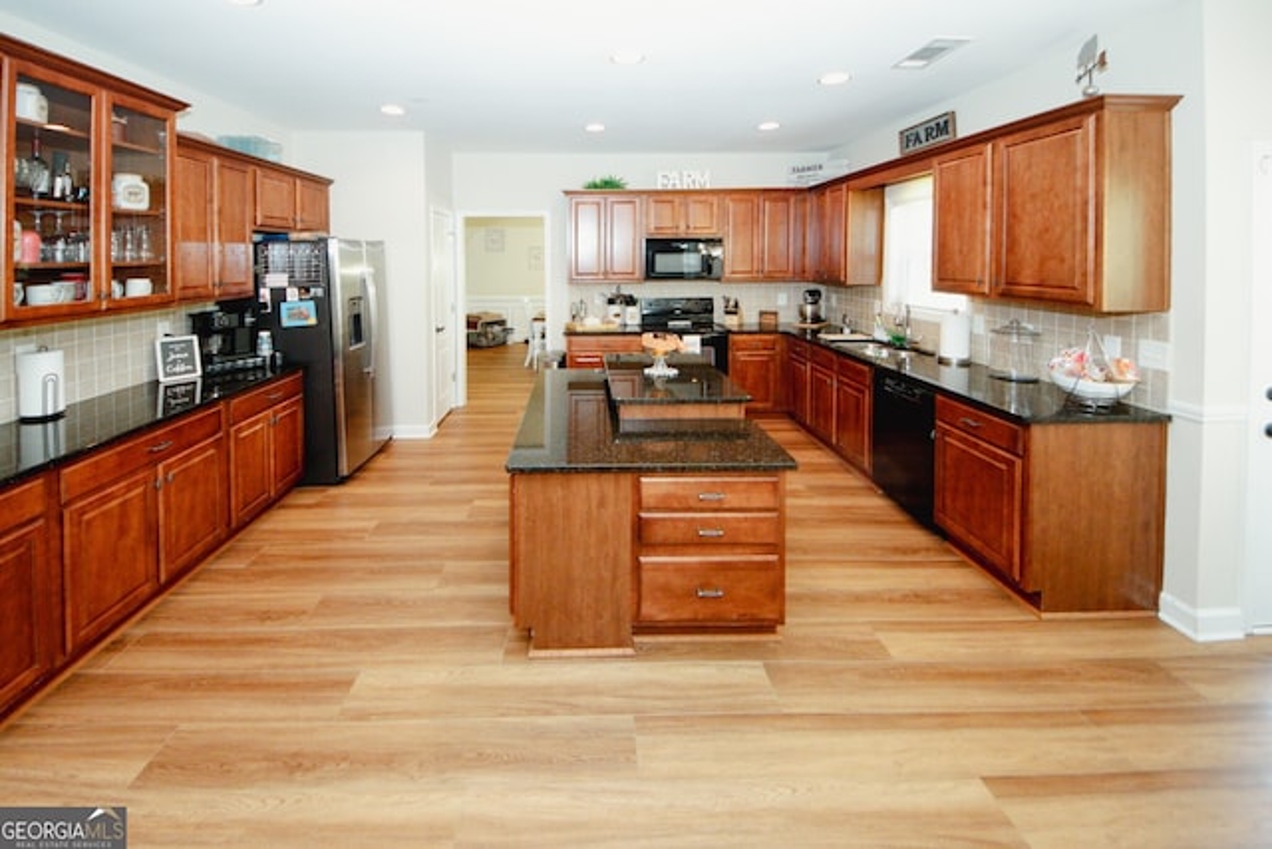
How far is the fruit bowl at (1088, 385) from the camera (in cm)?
407.0
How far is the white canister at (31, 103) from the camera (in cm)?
344.5
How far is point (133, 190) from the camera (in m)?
4.17
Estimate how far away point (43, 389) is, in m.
3.92
